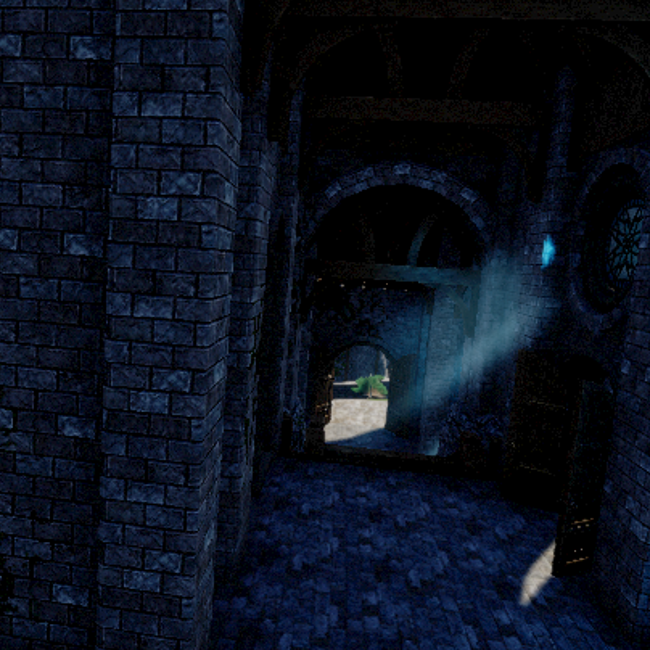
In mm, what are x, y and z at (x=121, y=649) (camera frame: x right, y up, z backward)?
(-1701, -2685, -4167)

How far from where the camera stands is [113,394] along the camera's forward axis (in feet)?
12.8

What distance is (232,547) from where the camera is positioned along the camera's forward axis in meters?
6.06

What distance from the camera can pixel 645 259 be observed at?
6289 millimetres

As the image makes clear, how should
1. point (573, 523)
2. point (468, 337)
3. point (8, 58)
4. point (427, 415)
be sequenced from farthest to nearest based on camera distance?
point (427, 415), point (468, 337), point (573, 523), point (8, 58)

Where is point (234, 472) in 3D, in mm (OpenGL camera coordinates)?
(-1084, -1712, -5948)

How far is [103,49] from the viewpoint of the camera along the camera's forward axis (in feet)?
12.8

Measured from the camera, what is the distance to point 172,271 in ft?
12.4

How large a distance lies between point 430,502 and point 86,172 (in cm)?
753

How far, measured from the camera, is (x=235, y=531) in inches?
239

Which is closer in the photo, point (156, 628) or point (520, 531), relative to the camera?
point (156, 628)

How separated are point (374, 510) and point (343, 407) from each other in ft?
55.6

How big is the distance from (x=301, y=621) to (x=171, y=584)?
2.20 m

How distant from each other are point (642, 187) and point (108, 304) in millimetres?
6967

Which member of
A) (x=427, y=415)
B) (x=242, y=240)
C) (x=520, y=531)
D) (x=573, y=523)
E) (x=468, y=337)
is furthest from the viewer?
(x=427, y=415)

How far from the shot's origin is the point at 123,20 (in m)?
3.58

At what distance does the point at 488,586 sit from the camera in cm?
680

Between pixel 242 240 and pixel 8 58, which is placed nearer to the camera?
pixel 8 58

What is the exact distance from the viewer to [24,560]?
14.5ft

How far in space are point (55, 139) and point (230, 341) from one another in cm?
271

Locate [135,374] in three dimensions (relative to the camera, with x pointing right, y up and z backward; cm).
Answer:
(-148, -38, -389)

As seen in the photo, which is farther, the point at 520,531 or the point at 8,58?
the point at 520,531

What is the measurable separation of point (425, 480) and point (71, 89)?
8615mm
